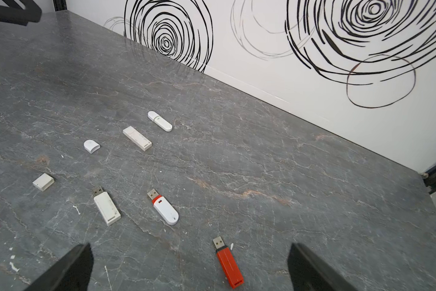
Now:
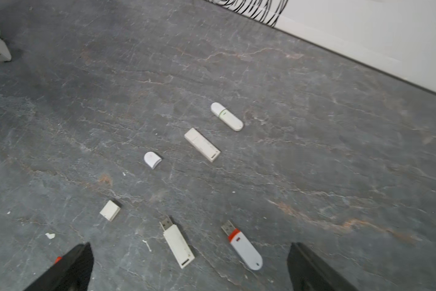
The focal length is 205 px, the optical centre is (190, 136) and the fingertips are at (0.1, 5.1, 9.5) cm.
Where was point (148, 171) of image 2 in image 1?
[86, 154]
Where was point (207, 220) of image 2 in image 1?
[135, 190]
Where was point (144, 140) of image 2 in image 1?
[85, 133]
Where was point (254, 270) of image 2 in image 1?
[172, 224]
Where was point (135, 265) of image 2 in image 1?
[62, 225]
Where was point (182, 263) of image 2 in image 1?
[108, 219]
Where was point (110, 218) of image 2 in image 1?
[43, 187]
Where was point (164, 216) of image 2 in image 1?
[96, 187]
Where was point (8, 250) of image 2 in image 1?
out of view
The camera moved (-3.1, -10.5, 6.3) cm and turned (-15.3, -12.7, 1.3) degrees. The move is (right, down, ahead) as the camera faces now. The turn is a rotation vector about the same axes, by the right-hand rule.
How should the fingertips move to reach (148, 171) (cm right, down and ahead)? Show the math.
Same point in image 1: (86, 154)
Lens distortion: small
Corrected for the turn = (86, 154) rotated by (15.3, 12.7, -1.3) degrees = (137, 101)
Parallax in y = 101 - 171 = -70 px
Pixels from centre = 101 - 136 = -35 px
Depth = (focal length · move down - pixels from centre · move ahead) / parallax = (205 · (-10.5) - (-35) · 6.3) / (-70) = (-2152.5 - (-220.5)) / (-70) = -1932 / (-70) = 27.6 cm
Right of the camera ≈ -5.7 cm
Down from the camera ≈ 4.4 cm
From the fingertips = (right, down, depth) - fingertips = (-5.7, 4.4, 27.6) - (0.1, 5.1, 9.5) = (-5.8, -0.7, 18.1) cm
Is that point where the fingertips would close? no
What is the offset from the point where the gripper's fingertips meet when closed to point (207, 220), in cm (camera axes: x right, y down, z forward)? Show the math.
Same point in image 1: (135, 190)
Lens distortion: small
Corrected for the turn = (135, 190) rotated by (15.3, 12.7, -1.3) degrees = (183, 134)
Parallax in y = 134 - 220 = -86 px
Pixels from centre = 134 - 136 = -2 px
Depth = (focal length · move down - pixels from centre · move ahead) / parallax = (205 · (-10.5) - (-2) · 6.3) / (-86) = (-2152.5 - (-12.6)) / (-86) = -2139.9 / (-86) = 24.9 cm
Right of the camera ≈ 2.0 cm
Down from the camera ≈ 9.5 cm
From the fingertips = (right, down, depth) - fingertips = (2.0, 9.5, 24.9) - (0.1, 5.1, 9.5) = (1.9, 4.4, 15.4) cm
Is that point where the fingertips would close? no
